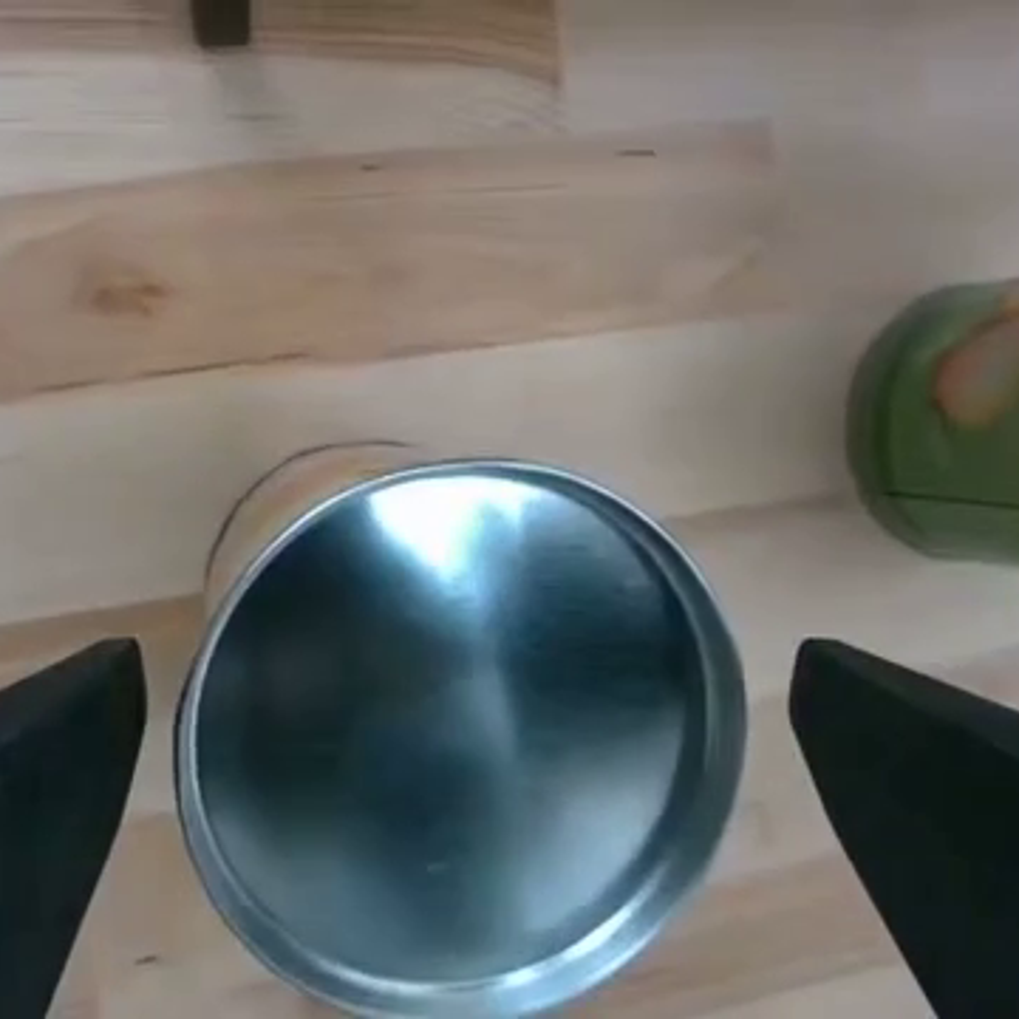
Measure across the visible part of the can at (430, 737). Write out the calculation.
Actual span ≈ 7.0 cm
Endpoints: (179, 705), (740, 777)
Apparent span = sqrt((740 - 179)^2 + (777 - 705)^2) = 566 px
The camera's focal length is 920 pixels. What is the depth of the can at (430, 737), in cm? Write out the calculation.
Distance from the camera = focal length * actual span / apparent span = 920 * 7.0 / 566 = 11.4 cm
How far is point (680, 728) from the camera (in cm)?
11.5
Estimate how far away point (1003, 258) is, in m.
0.222
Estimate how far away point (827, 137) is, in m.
0.210
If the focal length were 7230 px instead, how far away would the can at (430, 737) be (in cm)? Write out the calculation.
Distance from the camera = focal length * actual span / apparent span = 7230 * 7.0 / 566 = 89.4 cm
